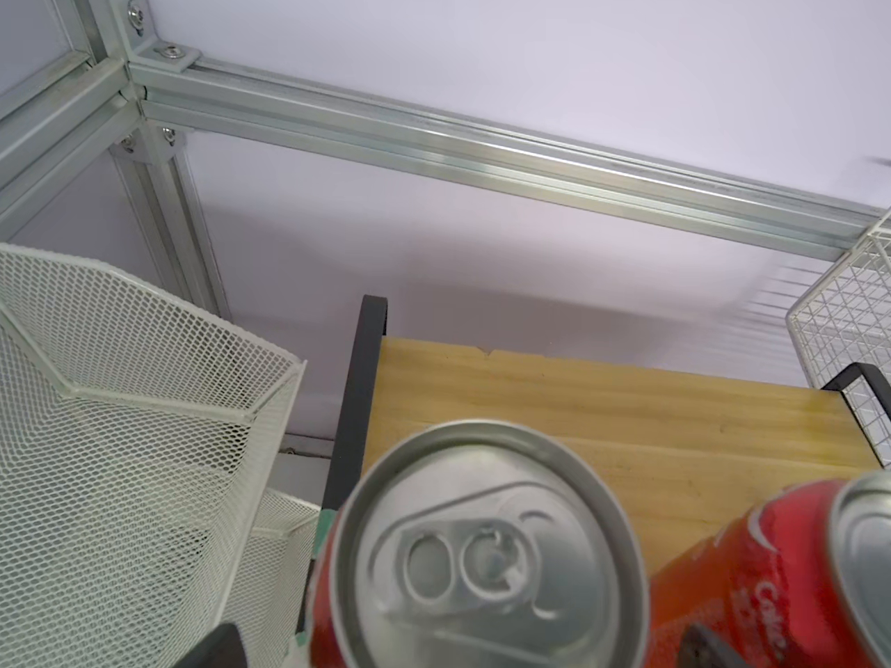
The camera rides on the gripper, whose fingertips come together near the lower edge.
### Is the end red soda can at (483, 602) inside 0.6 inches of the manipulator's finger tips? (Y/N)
N

